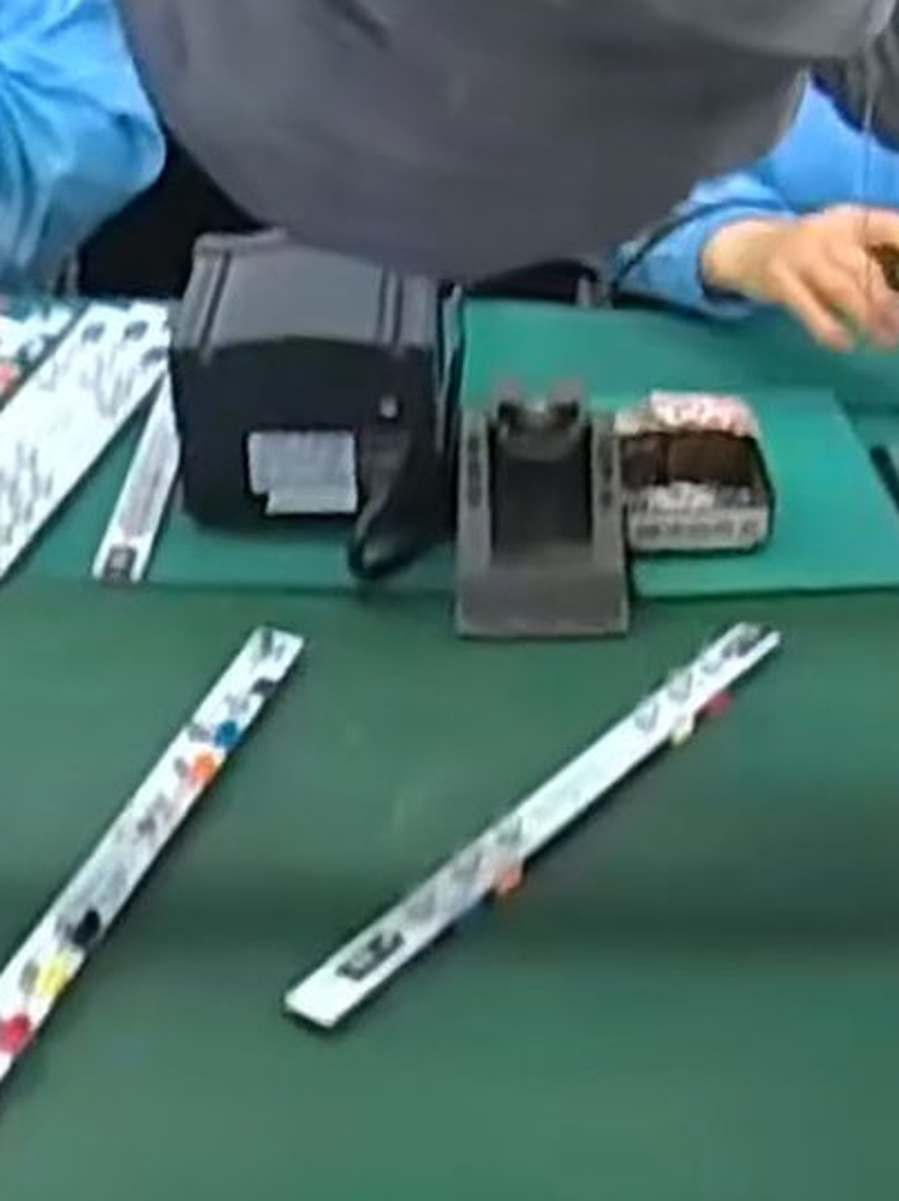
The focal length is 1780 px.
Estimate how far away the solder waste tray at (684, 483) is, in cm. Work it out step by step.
Edge pixels: (694, 392), (694, 555)
Physical size ≈ 8.3 cm
Size in the image = 555 − 392 = 163 px
Distance = focal length × physical size ÷ size in the image = 1780 × 8.3 ÷ 163 = 90.6 cm
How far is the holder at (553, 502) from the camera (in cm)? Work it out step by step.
Edge pixels: (541, 397), (541, 640)
Physical size ≈ 11.5 cm
Size in the image = 640 − 397 = 243 px
Distance = focal length × physical size ÷ size in the image = 1780 × 11.5 ÷ 243 = 84.2 cm
